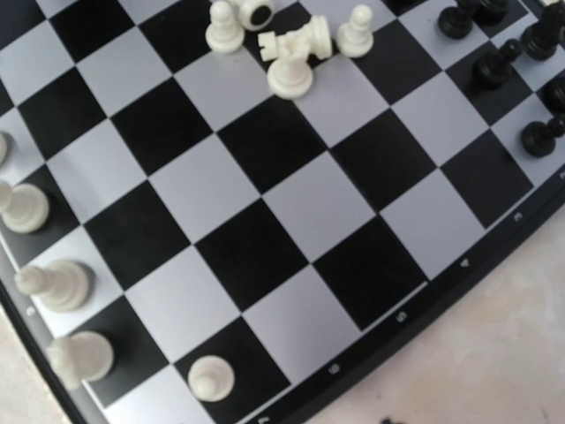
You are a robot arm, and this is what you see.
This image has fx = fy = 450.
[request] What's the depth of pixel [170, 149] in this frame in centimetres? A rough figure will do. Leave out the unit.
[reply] 17
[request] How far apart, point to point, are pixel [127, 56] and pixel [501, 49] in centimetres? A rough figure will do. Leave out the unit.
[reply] 16
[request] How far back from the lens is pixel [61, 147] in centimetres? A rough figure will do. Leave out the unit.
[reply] 17
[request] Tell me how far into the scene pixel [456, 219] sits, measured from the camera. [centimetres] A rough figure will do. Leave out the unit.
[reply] 17
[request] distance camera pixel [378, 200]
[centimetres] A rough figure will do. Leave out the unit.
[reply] 17
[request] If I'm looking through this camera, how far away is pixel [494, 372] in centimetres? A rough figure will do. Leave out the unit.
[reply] 18
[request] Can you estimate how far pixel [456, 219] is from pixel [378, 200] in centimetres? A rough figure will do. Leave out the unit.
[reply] 3
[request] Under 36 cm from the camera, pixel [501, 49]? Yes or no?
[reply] yes
